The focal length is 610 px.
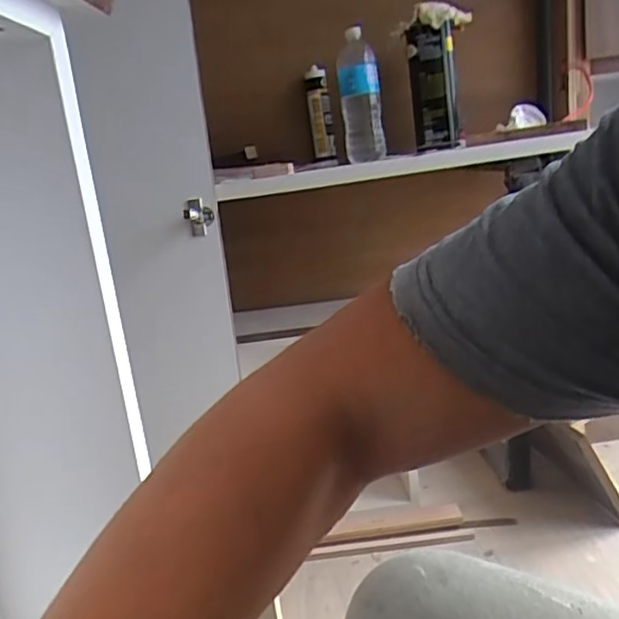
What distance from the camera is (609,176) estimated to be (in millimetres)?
237

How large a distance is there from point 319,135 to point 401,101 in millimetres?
196

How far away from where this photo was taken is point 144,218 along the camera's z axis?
55.47 inches

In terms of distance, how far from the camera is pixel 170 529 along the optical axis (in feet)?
0.791

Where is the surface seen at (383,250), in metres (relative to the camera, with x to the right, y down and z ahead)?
(0.181, -0.144, 1.487)

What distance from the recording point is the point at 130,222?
54.62 inches

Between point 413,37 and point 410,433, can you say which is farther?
point 413,37

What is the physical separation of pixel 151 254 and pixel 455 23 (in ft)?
2.413

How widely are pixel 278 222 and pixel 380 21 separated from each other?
0.470 metres

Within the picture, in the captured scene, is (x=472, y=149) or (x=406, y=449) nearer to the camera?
(x=406, y=449)

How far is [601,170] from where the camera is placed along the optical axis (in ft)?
0.786

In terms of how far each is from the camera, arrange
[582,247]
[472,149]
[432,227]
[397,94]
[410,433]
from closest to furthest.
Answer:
[582,247] → [410,433] → [472,149] → [397,94] → [432,227]

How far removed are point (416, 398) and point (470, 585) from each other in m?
0.231

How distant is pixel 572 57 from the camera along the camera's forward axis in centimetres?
132.8

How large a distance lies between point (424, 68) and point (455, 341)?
1068 millimetres

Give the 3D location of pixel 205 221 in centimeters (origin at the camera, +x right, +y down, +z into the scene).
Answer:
(-17.7, -14.9, 103.0)

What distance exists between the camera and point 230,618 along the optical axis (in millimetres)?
249

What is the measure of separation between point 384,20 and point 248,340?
67.6cm

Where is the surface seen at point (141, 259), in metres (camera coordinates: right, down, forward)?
(-0.275, -0.082, 0.999)

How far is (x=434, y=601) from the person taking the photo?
1.376ft

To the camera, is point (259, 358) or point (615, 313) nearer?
point (615, 313)

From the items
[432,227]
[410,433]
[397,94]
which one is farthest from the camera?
[432,227]

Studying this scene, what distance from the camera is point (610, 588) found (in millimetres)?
1055
